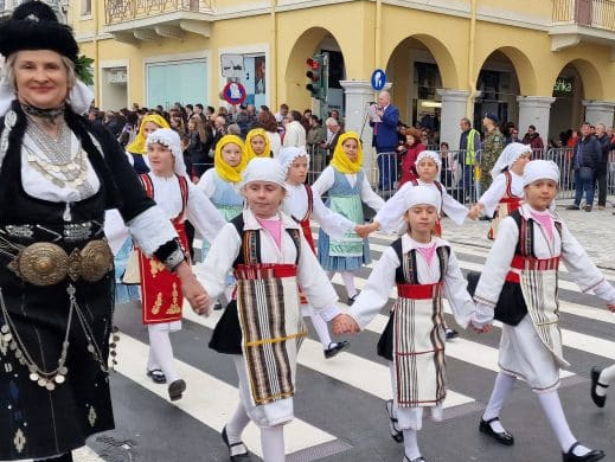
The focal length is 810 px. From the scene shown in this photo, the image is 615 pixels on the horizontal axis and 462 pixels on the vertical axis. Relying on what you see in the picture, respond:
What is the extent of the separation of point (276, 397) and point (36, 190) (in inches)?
59.5

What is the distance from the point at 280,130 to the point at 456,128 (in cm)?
530

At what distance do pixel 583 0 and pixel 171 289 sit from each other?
725 inches

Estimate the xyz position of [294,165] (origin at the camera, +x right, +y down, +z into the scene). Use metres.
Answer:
(-0.09, -0.55, 6.94)

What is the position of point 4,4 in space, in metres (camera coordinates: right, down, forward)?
(-11.53, -8.75, 33.64)

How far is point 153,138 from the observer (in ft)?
19.7

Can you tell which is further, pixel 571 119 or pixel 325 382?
pixel 571 119

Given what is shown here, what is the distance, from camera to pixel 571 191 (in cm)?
2047

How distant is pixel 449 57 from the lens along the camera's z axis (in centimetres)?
1942

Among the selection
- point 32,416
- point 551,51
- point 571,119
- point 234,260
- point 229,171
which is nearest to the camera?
point 32,416

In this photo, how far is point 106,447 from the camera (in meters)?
4.99

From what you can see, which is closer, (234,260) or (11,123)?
(11,123)

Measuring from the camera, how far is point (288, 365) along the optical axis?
3.99 metres

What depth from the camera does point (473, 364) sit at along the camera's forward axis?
648cm

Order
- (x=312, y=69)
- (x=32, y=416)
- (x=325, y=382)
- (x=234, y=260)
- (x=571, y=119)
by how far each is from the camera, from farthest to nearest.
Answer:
(x=571, y=119)
(x=312, y=69)
(x=325, y=382)
(x=234, y=260)
(x=32, y=416)

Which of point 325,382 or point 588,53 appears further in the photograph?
point 588,53

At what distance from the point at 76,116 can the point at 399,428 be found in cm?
240

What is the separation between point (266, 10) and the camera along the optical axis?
2069cm

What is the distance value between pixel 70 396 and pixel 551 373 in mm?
2629

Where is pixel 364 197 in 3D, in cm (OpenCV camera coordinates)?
(60, -35, 847)

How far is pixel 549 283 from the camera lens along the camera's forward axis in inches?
182

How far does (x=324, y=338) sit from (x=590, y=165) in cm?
1257

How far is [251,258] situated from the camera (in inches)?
160
